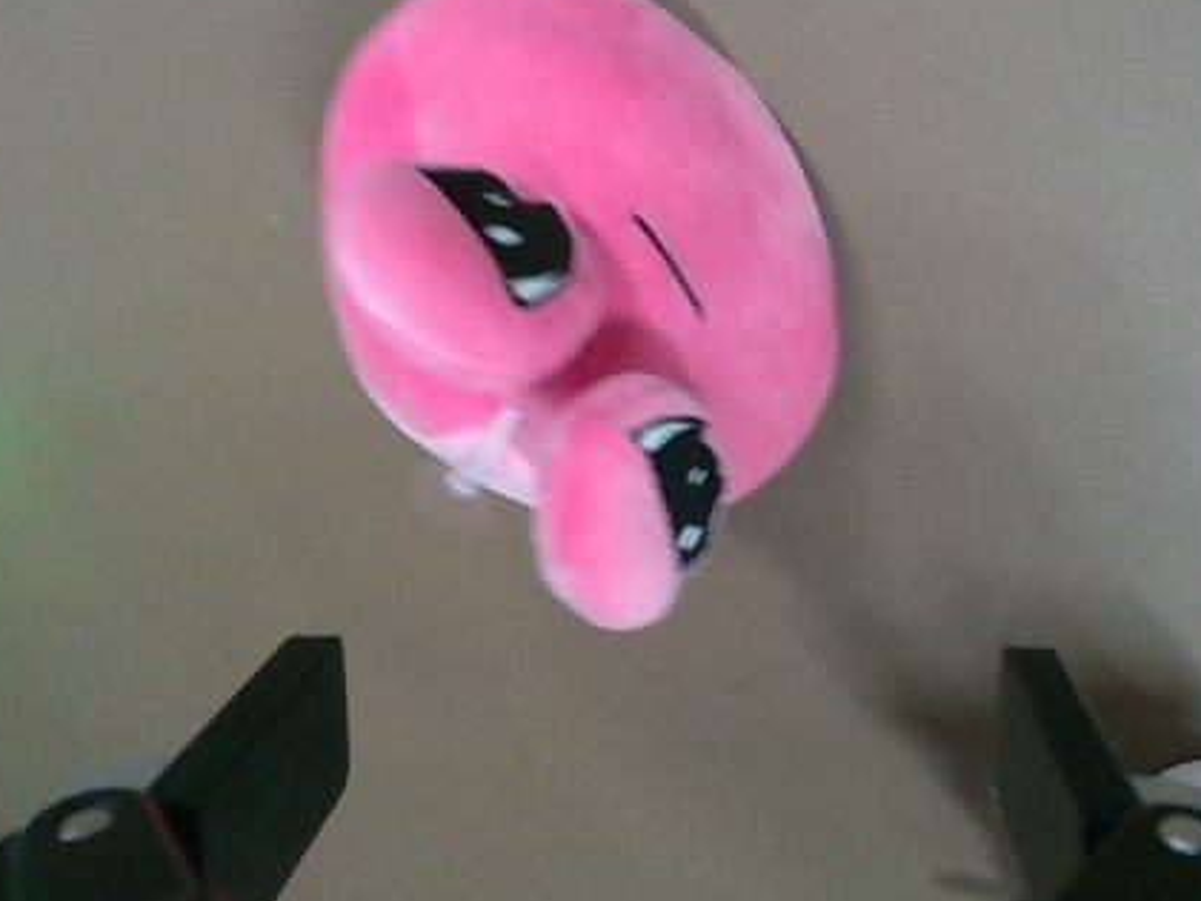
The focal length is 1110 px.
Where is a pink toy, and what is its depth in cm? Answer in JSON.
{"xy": [584, 296], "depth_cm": 26.0}
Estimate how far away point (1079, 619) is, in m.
0.458
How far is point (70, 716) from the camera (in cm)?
55.5
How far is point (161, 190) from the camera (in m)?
0.456
